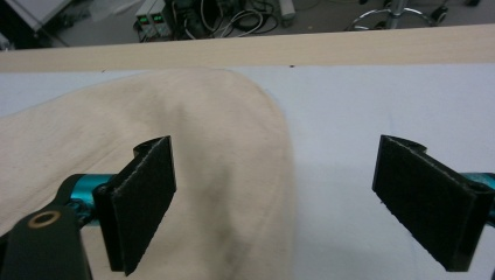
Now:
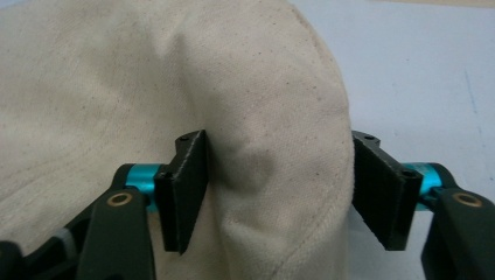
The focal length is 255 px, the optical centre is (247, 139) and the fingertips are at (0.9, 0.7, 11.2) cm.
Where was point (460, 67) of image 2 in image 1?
[386, 110]
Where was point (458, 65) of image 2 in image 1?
[384, 109]
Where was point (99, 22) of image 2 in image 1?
[133, 95]
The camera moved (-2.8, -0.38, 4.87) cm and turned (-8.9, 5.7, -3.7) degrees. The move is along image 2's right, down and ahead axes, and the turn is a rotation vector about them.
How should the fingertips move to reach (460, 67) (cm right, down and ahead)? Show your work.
Match in image 1: (386, 110)
Lens distortion: small
With the camera's turn undone = (386, 110) rotated by (8.9, -5.7, 3.7) degrees = (361, 79)
Shift in x = 361 - 460 = -99 px
Pixels from centre = 361 - 247 = 114 px
Depth = (focal length × move right - pixels from centre × move ahead) / shift = (255 × (-2.8) - 114 × 4.87) / (-99) = (-714 - 555.18) / (-99) = -1269.18 / (-99) = 12.8 cm
Right of the camera = (x - centre x) × depth / focal length = (460 - 247) × 12.8 / 255 = 10.7 cm
Down from the camera = (y - centre y) × depth / focal length = (67 - 139) × 12.8 / 255 = -3.6 cm
From the fingertips = (right, down, depth) - fingertips = (10.7, -3.6, 12.8) - (0.9, 0.7, 11.2) = (9.8, -4.3, 1.6) cm
Between the fingers? no
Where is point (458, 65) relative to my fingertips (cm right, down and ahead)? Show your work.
Match in image 1: (384, 109)
Lens distortion: small
With the camera's turn undone = (384, 109) rotated by (8.9, -5.7, 3.7) degrees = (359, 78)
Shift in x = 359 - 458 = -99 px
Pixels from centre = 359 - 247 = 112 px
Depth = (focal length × move right - pixels from centre × move ahead) / shift = (255 × (-2.8) - 112 × 4.87) / (-99) = (-714 - 545.44) / (-99) = -1259.44 / (-99) = 12.7 cm
Right of the camera = (x - centre x) × depth / focal length = (458 - 247) × 12.7 / 255 = 10.5 cm
Down from the camera = (y - centre y) × depth / focal length = (65 - 139) × 12.7 / 255 = -3.7 cm
From the fingertips = (right, down, depth) - fingertips = (10.5, -3.7, 12.7) - (0.9, 0.7, 11.2) = (9.6, -4.4, 1.5) cm
Between the fingers? no
